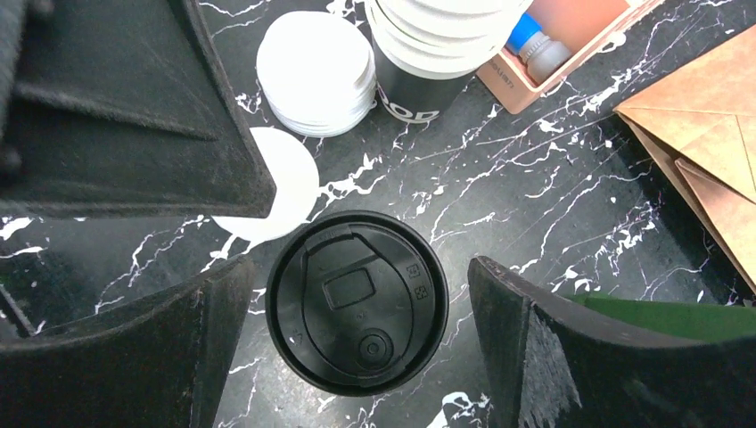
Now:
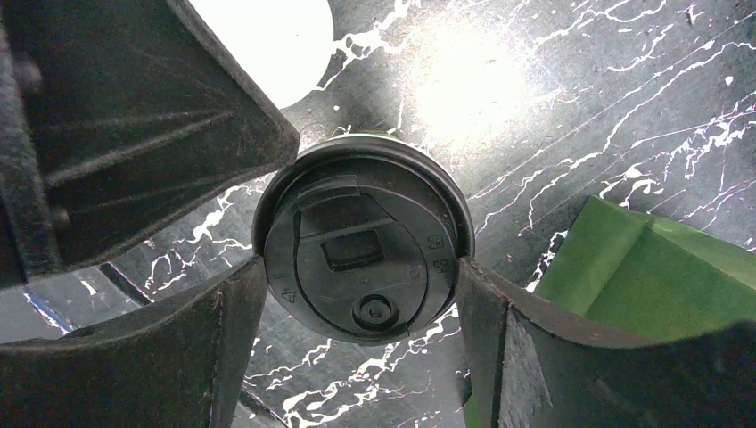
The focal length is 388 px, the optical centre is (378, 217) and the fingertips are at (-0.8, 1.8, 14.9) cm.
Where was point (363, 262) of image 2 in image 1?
[358, 300]
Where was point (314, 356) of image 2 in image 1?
out of view
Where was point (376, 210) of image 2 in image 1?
[366, 249]
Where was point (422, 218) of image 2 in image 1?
[400, 252]
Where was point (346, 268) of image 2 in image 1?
[344, 306]
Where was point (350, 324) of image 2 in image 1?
[351, 364]
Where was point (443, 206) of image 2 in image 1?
[415, 251]
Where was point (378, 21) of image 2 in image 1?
[352, 173]
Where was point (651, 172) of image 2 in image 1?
[585, 272]
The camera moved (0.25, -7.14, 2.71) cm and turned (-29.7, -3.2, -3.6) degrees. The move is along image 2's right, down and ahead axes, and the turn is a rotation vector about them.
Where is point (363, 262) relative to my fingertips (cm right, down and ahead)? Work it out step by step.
Match in image 1: (358, 300)
Lens distortion: small
Without the rotation = (358, 300) rotated by (29.7, 3.2, 3.6) degrees = (381, 93)
Parallax in y = 93 - 262 = -169 px
Pixels from centre = 93 - 217 = -124 px
Depth = (focal length * move down - pixels from centre * move ahead) / parallax = (388 * (-7.14) - (-124) * 2.71) / (-169) = (-2770.32 - (-336.04)) / (-169) = -2434.28 / (-169) = 14.4 cm
Right of the camera = (x - centre x) * depth / focal length = (363 - 378) * 14.4 / 388 = -0.6 cm
Down from the camera = (y - centre y) * depth / focal length = (262 - 217) * 14.4 / 388 = 1.7 cm
From the fingertips = (right, down, depth) - fingertips = (-0.6, 1.7, 14.4) - (-0.8, 1.8, 14.9) = (0.2, -0.1, -0.5) cm
Would the fingertips close on that exact spot? yes
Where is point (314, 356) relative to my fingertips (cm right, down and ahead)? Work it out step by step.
Match in image 1: out of view, so can't triangulate
Depth ≈ 31.5 cm
Right of the camera = (x - centre x) * depth / focal length = (314 - 378) * 31.5 / 388 = -5.2 cm
Down from the camera = (y - centre y) * depth / focal length = (356 - 217) * 31.5 / 388 = 11.3 cm
From the fingertips = (right, down, depth) - fingertips = (-5.2, 11.3, 31.5) - (-0.8, 1.8, 14.9) = (-4.4, 9.5, 16.6) cm
Would the fingertips close on that exact spot? no
